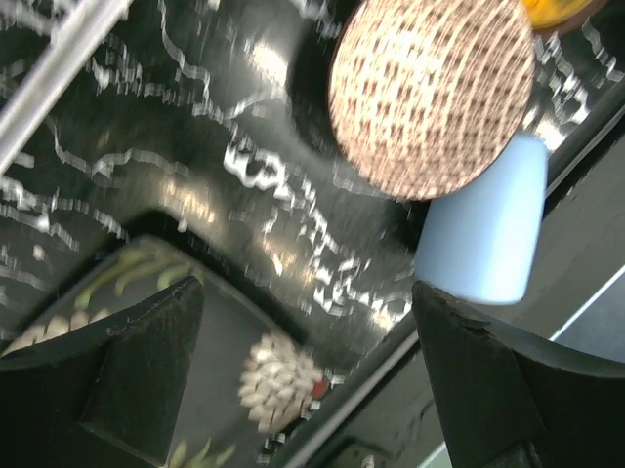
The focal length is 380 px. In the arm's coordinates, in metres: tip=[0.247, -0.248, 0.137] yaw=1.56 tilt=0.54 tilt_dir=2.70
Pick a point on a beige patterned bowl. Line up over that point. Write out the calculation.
Beige patterned bowl: pixel (433, 75)
Going straight down, the gripper lands at: (265, 199)
Gap right in the picture: about 0.107 m
Gap up in the picture: about 0.081 m
Picture right, in the arm's axes = (cos(yaw), sin(yaw)) = (cos(1.56), sin(1.56)) = (0.011, 1.000)
Picture up, in the arm's axes = (-sin(yaw), cos(yaw)) = (-1.000, 0.011)
Move = gap right * picture right + gap up * picture up = 0.107 * (0.011, 1.000) + 0.081 * (-1.000, 0.011) = (-0.080, 0.108) m
New position = tip + move = (0.247, -0.248) + (-0.080, 0.108) = (0.167, -0.140) m
Distance to move = sqrt((-0.080)^2 + 0.108^2) = 0.134 m
Lined up before moving (within 0.02 m)? 0.134 >= 0.02, so no
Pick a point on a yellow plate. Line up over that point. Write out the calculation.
Yellow plate: pixel (543, 19)
Going straight down, the gripper lands at: (265, 199)
Gap right in the picture: about 0.184 m
Gap up in the picture: about 0.118 m
Picture right, in the arm's axes = (cos(yaw), sin(yaw)) = (cos(1.56), sin(1.56)) = (0.011, 1.000)
Picture up, in the arm's axes = (-sin(yaw), cos(yaw)) = (-1.000, 0.011)
Move = gap right * picture right + gap up * picture up = 0.184 * (0.011, 1.000) + 0.118 * (-1.000, 0.011) = (-0.116, 0.185) m
New position = tip + move = (0.247, -0.248) + (-0.116, 0.185) = (0.131, -0.063) m
Distance to move = sqrt((-0.116)^2 + 0.185^2) = 0.218 m
Lined up before moving (within 0.02 m)? 0.218 >= 0.02, so no
